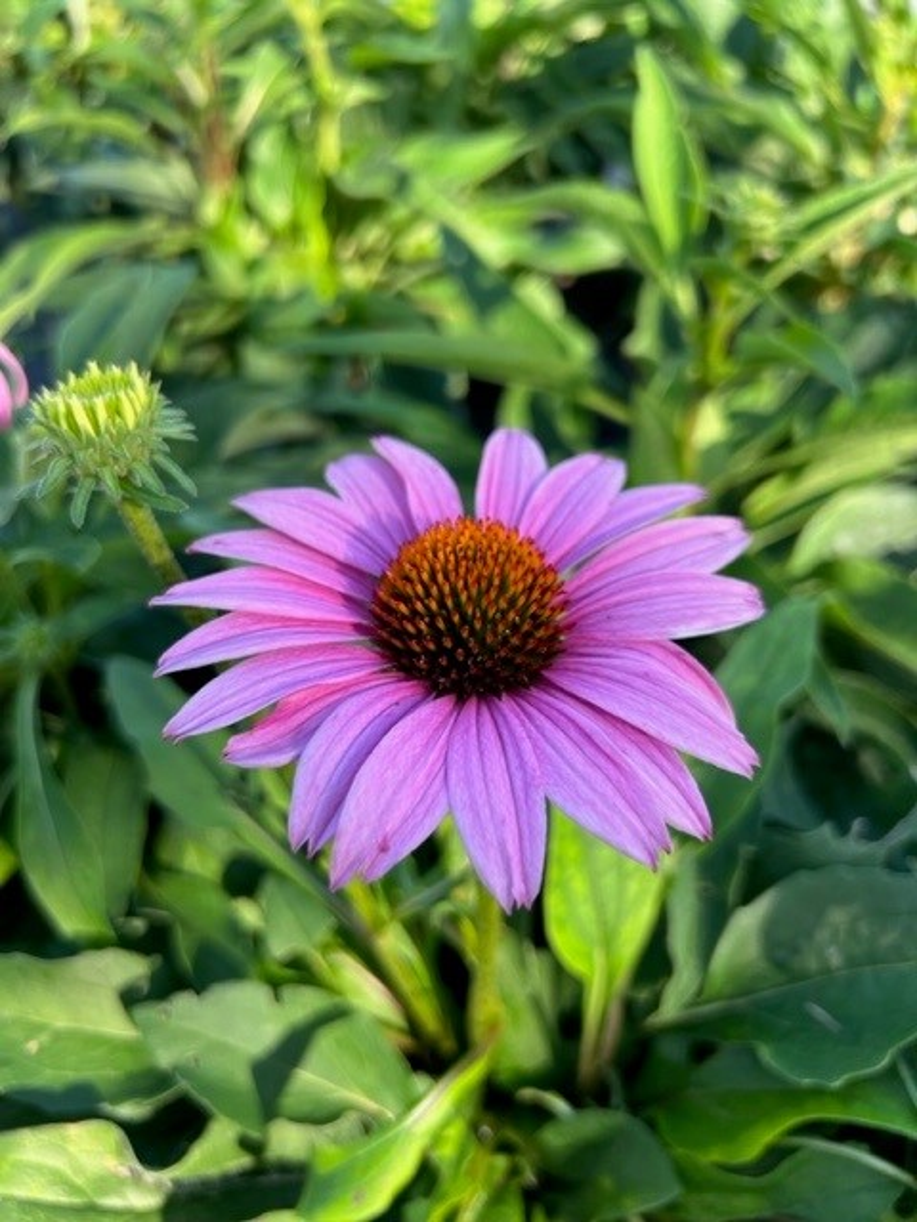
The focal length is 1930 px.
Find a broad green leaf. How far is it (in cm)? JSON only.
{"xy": [732, 797], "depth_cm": 39.5}
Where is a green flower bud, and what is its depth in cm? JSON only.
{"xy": [107, 440], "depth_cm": 30.4}
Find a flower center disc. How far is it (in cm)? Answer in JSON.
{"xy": [470, 610], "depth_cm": 32.6}
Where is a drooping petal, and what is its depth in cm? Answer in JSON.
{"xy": [266, 684], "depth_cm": 30.4}
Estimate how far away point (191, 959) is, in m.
0.401
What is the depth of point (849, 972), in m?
0.378
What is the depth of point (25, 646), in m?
0.420
